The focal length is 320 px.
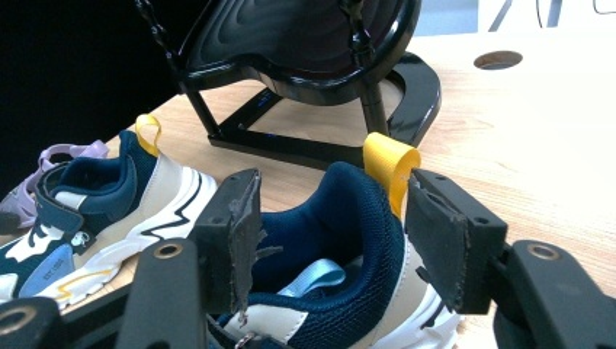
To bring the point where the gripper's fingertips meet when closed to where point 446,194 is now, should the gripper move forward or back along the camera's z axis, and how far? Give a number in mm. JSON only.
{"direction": "back", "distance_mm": 28}

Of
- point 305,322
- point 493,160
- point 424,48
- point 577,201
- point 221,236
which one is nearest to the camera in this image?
point 221,236

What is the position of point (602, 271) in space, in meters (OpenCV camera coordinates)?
(0.165, 0.054, 0.176)

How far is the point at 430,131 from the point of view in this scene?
311mm

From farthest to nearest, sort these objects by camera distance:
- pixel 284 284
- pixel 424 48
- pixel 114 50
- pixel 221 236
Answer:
pixel 114 50
pixel 424 48
pixel 284 284
pixel 221 236

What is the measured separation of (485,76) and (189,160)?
37.3 cm

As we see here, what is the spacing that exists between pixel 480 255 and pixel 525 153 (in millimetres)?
232

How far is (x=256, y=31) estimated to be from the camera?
31.7 centimetres

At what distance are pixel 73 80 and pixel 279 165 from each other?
22.39 inches

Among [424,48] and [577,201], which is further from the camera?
[424,48]

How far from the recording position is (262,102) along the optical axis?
455 mm

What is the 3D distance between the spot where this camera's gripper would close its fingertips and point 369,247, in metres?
0.032

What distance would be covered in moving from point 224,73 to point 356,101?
0.552ft

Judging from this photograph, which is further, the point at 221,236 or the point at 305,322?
the point at 305,322

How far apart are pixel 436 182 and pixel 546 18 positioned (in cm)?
194.9

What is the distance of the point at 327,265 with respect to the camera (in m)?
0.170

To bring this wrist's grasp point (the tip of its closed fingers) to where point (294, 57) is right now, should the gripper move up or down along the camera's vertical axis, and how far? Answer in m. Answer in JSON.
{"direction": "up", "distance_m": 0.101}

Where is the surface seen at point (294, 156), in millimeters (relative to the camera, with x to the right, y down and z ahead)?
(-14, -19, 334)

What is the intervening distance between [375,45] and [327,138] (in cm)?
15.3

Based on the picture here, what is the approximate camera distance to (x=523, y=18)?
1689 mm

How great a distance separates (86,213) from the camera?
253 mm

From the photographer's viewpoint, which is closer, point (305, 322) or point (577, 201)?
point (305, 322)

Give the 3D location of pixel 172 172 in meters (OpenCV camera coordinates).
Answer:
(-0.122, -0.001, 0.285)

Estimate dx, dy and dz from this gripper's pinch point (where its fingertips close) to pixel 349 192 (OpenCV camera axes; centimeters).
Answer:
(1.0, 0.2, 2.7)

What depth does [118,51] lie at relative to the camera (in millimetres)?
697

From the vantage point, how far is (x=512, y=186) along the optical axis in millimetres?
235

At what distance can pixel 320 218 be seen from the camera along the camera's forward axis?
167 mm
